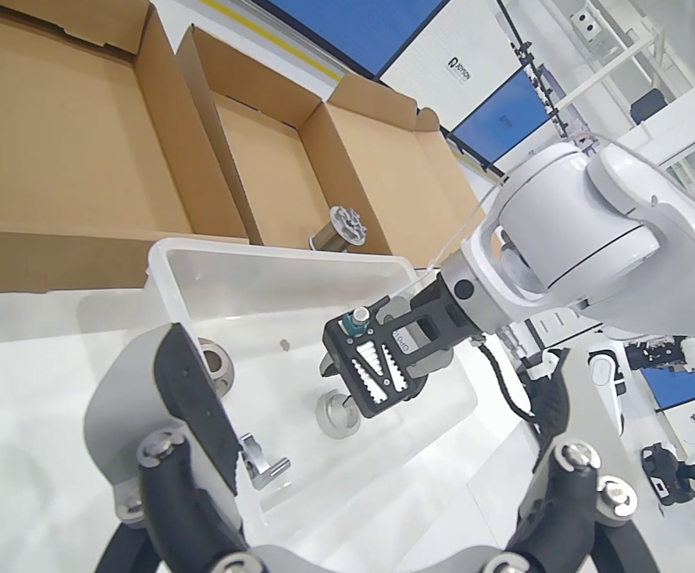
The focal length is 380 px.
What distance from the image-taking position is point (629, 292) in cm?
26.1

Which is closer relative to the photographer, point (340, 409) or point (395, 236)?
point (340, 409)

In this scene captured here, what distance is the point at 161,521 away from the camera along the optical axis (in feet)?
0.220

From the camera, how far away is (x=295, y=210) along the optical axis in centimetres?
54.1

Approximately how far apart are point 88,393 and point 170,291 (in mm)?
106

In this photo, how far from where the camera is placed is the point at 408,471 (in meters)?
0.425

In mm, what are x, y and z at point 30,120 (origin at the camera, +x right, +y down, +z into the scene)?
(-273, -143, 331)

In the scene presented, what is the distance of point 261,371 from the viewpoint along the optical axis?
0.362 meters

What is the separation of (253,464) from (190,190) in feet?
0.885

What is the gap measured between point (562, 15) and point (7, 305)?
178.29 inches

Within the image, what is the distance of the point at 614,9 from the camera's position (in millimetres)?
3442

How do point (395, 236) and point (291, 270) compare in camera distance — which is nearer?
point (291, 270)

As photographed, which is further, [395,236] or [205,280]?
[395,236]

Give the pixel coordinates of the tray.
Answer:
[178,272]

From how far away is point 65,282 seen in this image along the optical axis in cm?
27.6

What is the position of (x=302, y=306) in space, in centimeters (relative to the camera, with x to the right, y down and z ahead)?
(-5.2, 2.4, 43.7)

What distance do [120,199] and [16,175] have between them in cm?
7.4

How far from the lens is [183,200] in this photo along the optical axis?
39.2cm
